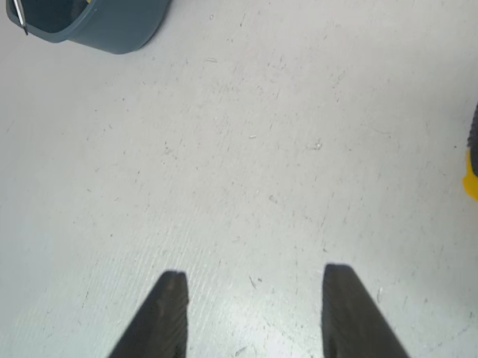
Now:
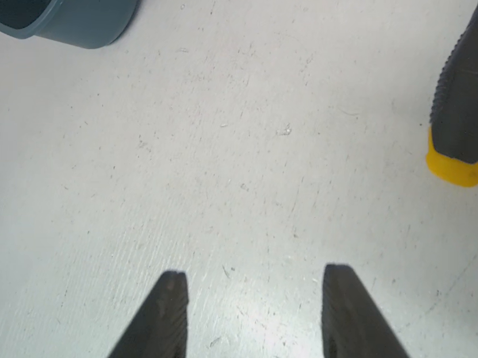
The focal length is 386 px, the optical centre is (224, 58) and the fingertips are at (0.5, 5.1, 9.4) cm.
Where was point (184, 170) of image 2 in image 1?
[210, 179]
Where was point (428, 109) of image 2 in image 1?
[465, 133]
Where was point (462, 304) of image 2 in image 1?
out of view
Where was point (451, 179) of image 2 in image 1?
out of view
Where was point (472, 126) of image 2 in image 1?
out of view
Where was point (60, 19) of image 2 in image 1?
[92, 25]
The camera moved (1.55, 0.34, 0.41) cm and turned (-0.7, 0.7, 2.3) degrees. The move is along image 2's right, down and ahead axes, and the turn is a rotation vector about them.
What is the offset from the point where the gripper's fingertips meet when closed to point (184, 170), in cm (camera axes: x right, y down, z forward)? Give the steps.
Same point in image 1: (210, 179)
Lens distortion: small
Without the rotation = (210, 179) rotated by (0.7, -0.7, -2.3) degrees = (210, 174)
Parallax in x = 210 - 184 = 26 px
Pixels from centre = 210 - 224 = -14 px
Depth = (focal length * move right - pixels from centre * move ahead) / parallax = (386 * 1.55 - (-14) * 0.41) / 26 = (598.3 - (-5.74)) / 26 = 604.04 / 26 = 23.2 cm
Right of the camera: about -2.4 cm
Down from the camera: about 6.3 cm
Offset = (right, down, depth) - fingertips = (-2.4, 6.3, 23.2) - (0.5, 5.1, 9.4) = (-2.9, 1.2, 13.8) cm
Between the fingers? no
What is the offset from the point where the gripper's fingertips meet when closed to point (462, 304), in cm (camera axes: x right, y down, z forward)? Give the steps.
Same point in image 1: out of view, so can't triangulate
Estimated depth: about 13.9 cm
Right of the camera: about 8.5 cm
Down from the camera: about 8.3 cm
Offset = (right, down, depth) - fingertips = (8.5, 8.3, 13.9) - (0.5, 5.1, 9.4) = (8.0, 3.2, 4.5) cm
Between the fingers? no
